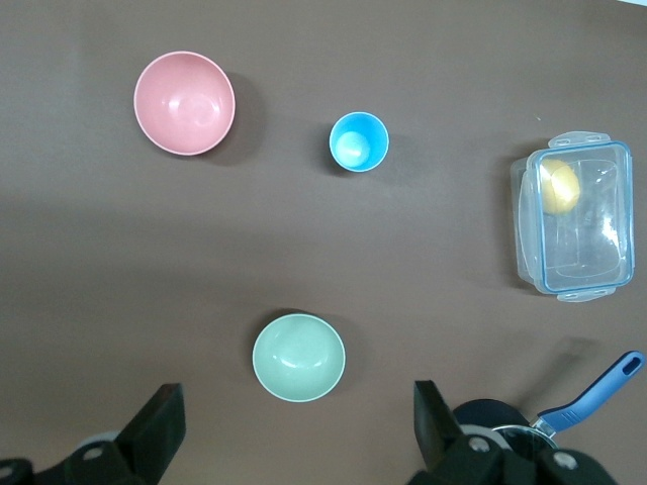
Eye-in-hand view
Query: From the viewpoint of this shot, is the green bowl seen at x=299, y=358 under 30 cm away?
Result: No
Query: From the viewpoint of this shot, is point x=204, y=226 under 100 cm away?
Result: Yes
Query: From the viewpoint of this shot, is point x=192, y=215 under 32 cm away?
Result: No
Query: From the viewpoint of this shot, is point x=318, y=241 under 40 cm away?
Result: No
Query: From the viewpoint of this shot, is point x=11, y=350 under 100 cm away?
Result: Yes
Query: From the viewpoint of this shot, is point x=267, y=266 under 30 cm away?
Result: No
